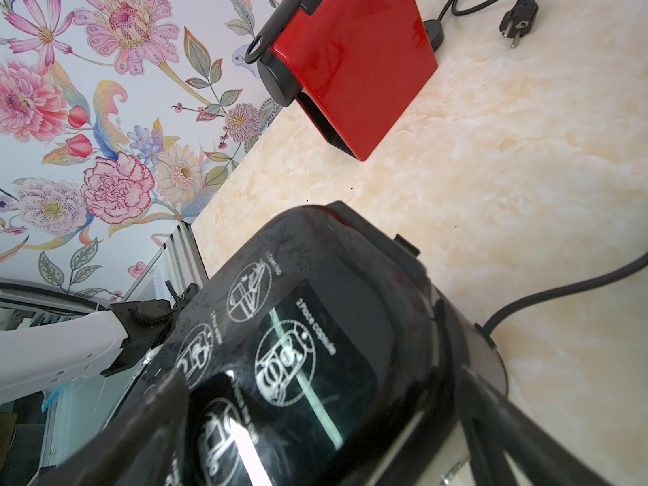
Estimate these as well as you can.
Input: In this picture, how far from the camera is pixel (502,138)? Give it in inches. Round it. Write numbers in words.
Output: twelve inches
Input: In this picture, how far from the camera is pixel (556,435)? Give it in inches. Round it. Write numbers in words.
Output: eight inches
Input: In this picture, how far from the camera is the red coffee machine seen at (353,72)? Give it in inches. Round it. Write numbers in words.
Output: fourteen inches
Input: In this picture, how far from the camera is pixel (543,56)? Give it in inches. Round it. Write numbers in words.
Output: thirteen inches
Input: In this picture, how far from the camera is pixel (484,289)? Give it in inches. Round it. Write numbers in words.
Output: eleven inches
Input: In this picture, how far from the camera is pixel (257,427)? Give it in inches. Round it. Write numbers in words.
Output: three inches
